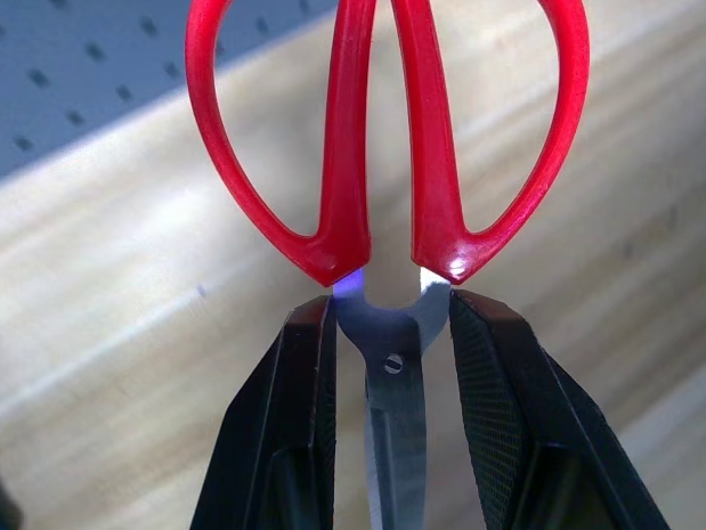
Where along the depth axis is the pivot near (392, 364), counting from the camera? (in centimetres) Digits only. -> 10.2
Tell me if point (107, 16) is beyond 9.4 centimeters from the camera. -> Yes.
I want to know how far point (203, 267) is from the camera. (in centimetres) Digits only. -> 19.9
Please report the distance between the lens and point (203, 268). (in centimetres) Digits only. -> 19.9
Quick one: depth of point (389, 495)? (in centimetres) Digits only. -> 10.4
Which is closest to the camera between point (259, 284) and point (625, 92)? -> point (259, 284)
